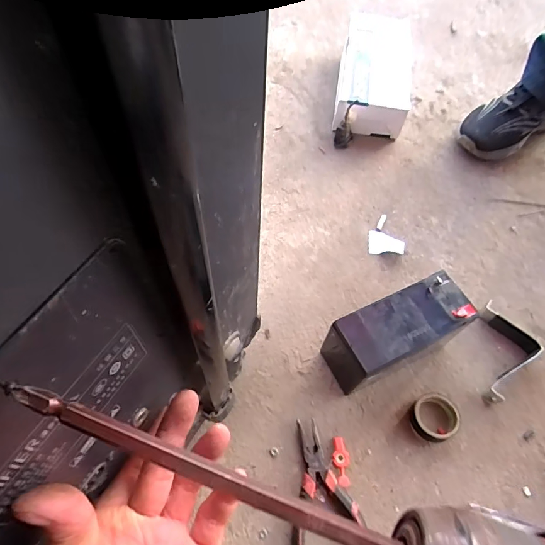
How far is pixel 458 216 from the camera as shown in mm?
595

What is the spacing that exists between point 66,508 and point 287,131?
1.988ft

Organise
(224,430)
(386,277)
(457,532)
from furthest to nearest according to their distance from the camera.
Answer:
(386,277), (224,430), (457,532)

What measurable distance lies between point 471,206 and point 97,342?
0.587 metres

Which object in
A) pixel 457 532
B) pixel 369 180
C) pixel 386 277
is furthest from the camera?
pixel 369 180

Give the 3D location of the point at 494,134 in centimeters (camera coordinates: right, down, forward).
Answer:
(33.9, -21.1, 62.0)

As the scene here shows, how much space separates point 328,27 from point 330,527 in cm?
86.7

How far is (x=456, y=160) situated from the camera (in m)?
0.644

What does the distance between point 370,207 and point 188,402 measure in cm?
44.3

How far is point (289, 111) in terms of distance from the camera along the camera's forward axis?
2.263 feet

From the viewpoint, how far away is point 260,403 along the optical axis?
1.526 feet

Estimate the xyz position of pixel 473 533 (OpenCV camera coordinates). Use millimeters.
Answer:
(55, 72, 112)

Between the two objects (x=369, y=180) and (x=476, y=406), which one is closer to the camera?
(x=476, y=406)

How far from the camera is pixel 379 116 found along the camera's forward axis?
62.6 cm

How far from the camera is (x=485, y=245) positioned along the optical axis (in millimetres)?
576

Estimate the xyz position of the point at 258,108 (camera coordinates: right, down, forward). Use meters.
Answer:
(-0.007, -0.083, 0.205)

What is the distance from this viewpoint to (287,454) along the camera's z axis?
440 mm

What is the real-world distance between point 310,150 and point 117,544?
56.9cm

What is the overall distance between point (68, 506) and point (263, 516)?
0.291m

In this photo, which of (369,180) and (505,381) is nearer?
(505,381)

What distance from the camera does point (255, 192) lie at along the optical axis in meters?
0.256

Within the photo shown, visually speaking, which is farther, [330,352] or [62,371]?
[330,352]

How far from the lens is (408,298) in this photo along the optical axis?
436 millimetres
